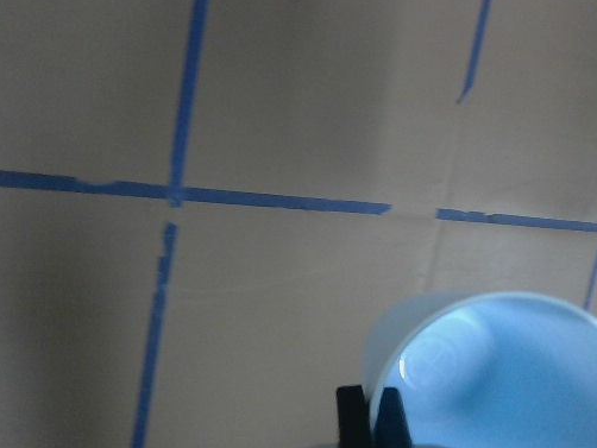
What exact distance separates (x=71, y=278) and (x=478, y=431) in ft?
0.966

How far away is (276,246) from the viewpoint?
456 millimetres

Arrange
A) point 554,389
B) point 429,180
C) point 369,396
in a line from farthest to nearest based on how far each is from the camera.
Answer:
point 429,180
point 554,389
point 369,396

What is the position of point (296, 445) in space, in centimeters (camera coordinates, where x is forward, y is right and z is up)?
(50.6, -0.1, -20.3)

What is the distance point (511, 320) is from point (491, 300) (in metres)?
0.036

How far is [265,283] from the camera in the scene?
0.459 metres

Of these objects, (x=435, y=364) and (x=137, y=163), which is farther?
(x=137, y=163)

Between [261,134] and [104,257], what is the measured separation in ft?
0.481

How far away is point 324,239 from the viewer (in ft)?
1.555

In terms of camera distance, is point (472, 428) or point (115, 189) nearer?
point (472, 428)

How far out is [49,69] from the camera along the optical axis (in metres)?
0.350

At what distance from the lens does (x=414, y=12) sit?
461 mm

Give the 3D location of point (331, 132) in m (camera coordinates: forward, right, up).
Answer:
(0.454, 0.027, 0.076)

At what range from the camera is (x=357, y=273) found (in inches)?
19.52

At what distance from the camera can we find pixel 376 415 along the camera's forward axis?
0.139 metres

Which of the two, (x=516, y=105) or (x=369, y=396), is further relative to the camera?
(x=516, y=105)

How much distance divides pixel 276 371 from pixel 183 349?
8.9cm

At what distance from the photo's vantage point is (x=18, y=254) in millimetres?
368

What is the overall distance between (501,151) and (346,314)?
0.719 feet

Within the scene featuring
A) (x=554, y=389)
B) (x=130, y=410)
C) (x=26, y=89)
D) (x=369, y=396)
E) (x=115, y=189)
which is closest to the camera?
(x=369, y=396)

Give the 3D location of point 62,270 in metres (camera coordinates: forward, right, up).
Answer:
(0.386, -0.162, -0.032)

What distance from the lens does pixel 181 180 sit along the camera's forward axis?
0.406 m

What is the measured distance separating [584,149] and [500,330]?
0.441 metres
